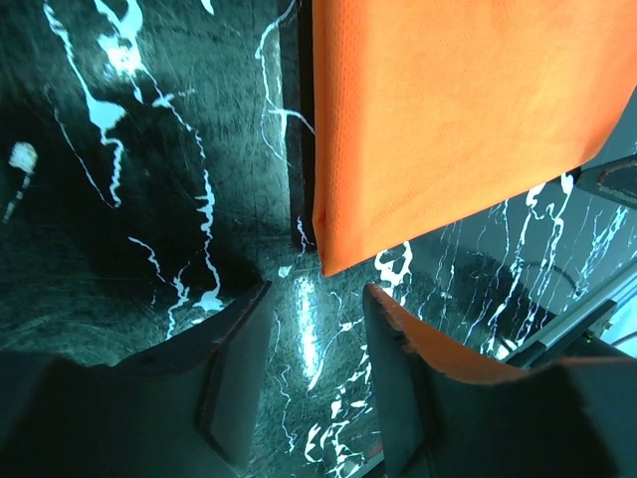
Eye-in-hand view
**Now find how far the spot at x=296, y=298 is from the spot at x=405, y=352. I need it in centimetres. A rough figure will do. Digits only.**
9

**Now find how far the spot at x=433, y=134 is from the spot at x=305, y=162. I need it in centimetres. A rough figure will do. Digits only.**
5

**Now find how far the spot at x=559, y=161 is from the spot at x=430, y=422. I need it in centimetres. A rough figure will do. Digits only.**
22

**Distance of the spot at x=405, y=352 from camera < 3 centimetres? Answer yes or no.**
no

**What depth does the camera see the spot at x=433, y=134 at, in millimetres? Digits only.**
151

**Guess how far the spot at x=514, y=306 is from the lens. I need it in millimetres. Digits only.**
320

